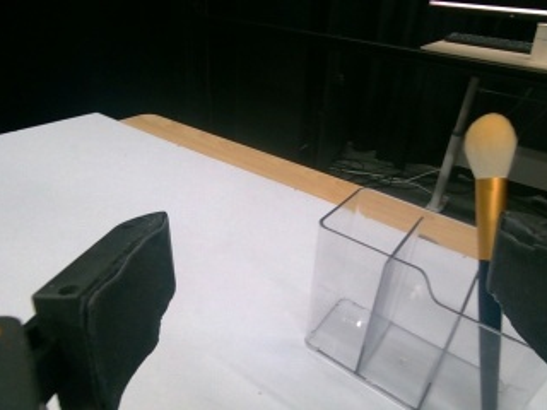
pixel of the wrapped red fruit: not in this picture
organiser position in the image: x=397, y=325
